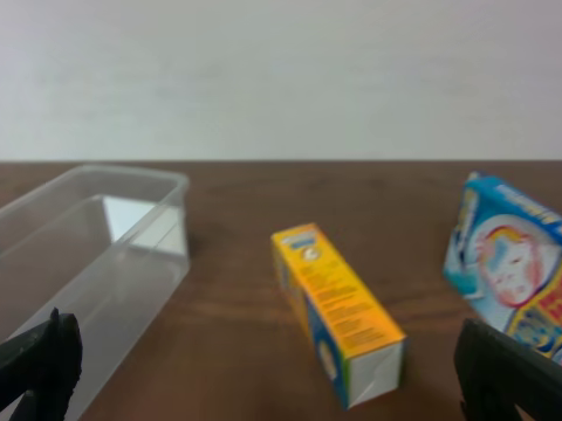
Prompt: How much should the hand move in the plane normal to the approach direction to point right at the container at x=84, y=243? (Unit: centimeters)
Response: left by 19 centimeters, down by 12 centimeters

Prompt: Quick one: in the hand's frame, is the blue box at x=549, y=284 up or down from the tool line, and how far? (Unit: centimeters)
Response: down by 8 centimeters

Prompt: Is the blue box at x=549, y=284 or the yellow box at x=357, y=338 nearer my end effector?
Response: the yellow box

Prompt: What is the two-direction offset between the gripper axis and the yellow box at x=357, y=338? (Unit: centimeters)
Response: right by 6 centimeters, down by 10 centimeters

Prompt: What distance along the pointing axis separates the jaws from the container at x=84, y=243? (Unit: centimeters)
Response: ~27 centimeters

